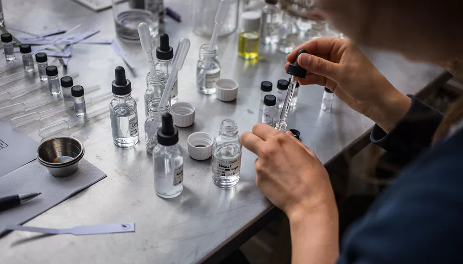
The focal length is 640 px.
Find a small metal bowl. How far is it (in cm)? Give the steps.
Pixel: (60, 155)
Opposite edges: (37, 157), (83, 153)
Size in the image = sqrt((83 - 37)**2 + (157 - 153)**2) = 46 px
True size ~ 5.5 cm
Depth = focal length * true size / size in the image = 640 * 5.5 / 46 = 76.5 cm
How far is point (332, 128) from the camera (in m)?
0.858
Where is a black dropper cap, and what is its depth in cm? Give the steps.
Pixel: (167, 131)
Opposite edges: (167, 113), (167, 145)
Size in the image = 145 - 113 = 32 px
True size ~ 3.4 cm
Depth = focal length * true size / size in the image = 640 * 3.4 / 32 = 68.0 cm
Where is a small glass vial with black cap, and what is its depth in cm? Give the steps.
Pixel: (167, 160)
Opposite edges: (167, 113), (168, 197)
Size in the image = sqrt((168 - 167)**2 + (197 - 113)**2) = 84 px
True size ~ 9.3 cm
Depth = focal length * true size / size in the image = 640 * 9.3 / 84 = 70.9 cm
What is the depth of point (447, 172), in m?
0.522
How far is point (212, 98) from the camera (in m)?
0.908
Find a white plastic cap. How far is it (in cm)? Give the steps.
Pixel: (200, 145)
Opposite edges: (199, 159), (200, 132)
Size in the image = sqrt((200 - 199)**2 + (159 - 132)**2) = 27 px
True size ~ 3.4 cm
Depth = focal length * true size / size in the image = 640 * 3.4 / 27 = 80.6 cm
